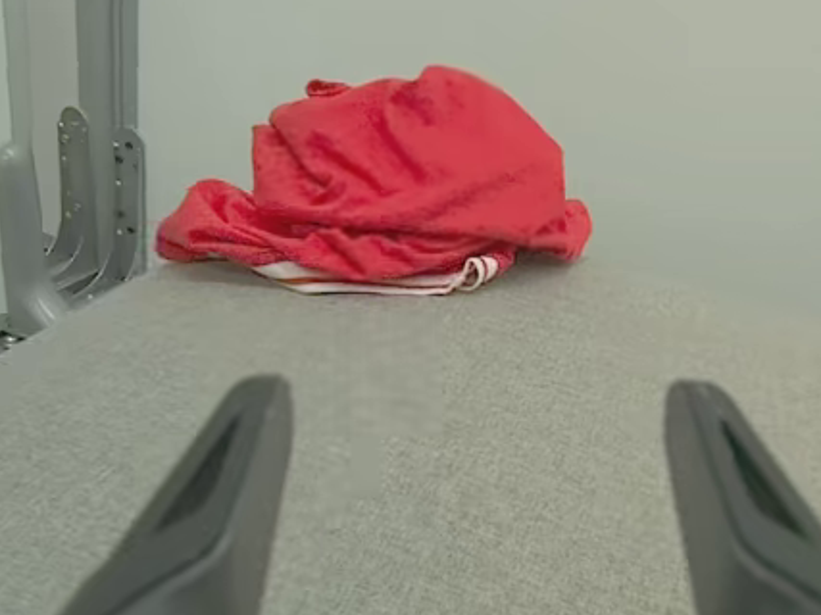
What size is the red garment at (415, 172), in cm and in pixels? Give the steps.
True size ~ 18.9 cm
Edge pixels: (186, 198), (562, 156)
Apparent size = sqrt((562 - 186)**2 + (198 - 156)**2) = 378 px
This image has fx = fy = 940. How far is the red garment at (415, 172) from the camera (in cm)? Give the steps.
Distance = focal length * true size / apparent size = 940 * 18.9 / 378 = 47.0 cm
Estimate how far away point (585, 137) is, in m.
0.803
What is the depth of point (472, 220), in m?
0.449
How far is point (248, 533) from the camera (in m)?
0.087
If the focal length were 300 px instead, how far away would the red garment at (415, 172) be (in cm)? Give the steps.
Distance = focal length * true size / apparent size = 300 * 18.9 / 378 = 15.0 cm
